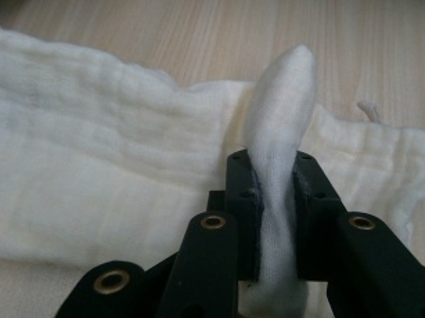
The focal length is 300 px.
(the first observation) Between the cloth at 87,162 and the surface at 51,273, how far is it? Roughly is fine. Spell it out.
three centimetres
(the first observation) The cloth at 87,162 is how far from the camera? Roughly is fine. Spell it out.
ten centimetres
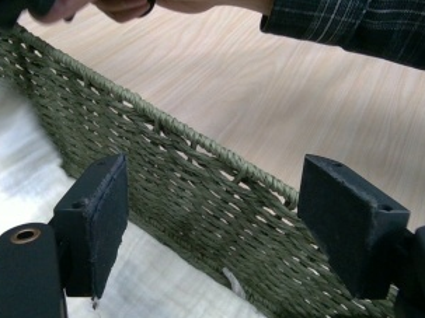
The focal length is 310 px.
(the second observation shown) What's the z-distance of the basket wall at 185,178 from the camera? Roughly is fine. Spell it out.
eighteen centimetres
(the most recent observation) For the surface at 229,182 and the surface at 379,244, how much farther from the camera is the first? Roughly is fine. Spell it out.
nine centimetres
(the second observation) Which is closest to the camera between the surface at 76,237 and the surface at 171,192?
the surface at 76,237
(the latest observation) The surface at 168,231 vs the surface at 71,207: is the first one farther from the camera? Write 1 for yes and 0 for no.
1
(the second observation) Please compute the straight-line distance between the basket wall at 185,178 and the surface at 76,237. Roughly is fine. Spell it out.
twelve centimetres
